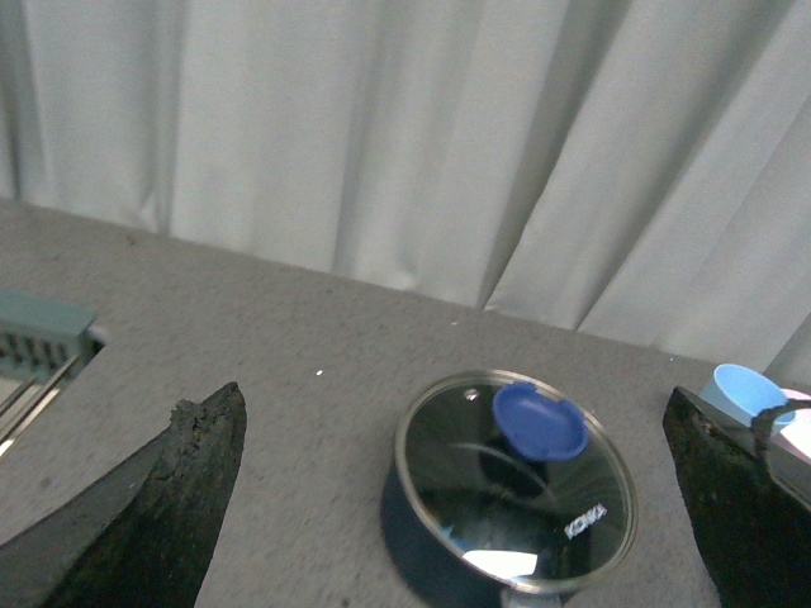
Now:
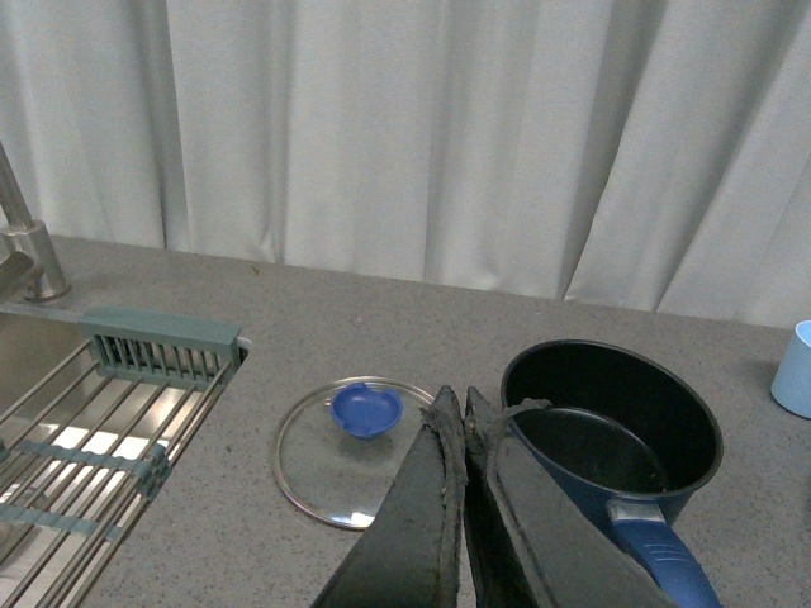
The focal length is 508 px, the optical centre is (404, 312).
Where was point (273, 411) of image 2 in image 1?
[118, 430]
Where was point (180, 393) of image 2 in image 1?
[13, 386]
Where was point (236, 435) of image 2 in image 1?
[61, 463]
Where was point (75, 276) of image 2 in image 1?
out of view
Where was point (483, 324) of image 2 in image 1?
[392, 332]
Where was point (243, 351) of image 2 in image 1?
[97, 344]
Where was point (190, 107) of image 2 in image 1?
[44, 23]
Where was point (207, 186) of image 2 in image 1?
[70, 130]
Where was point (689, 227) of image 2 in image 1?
[622, 247]
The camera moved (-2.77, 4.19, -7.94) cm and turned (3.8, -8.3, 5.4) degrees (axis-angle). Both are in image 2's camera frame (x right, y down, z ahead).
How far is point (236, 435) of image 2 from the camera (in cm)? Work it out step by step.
In image 1: (61, 463)
Lens distortion: small
Corrected for the turn = (61, 463) rotated by (-3.8, 8.3, -5.4) degrees = (169, 514)
Disparity in y = 514 − 435 = 79 px
Pixels from centre = 514 − 312 = 202 px
Depth = (focal length × move down − pixels from centre × move ahead) / disparity = (508 × 4.19 − 202 × (-7.94)) / 79 = (2128.52 − (-1603.88)) / 79 = 3732.4 / 79 = 47.2 cm
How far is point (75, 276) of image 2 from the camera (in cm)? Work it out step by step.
In image 1: out of view, so can't triangulate
Depth by eye ≈ 68.7 cm
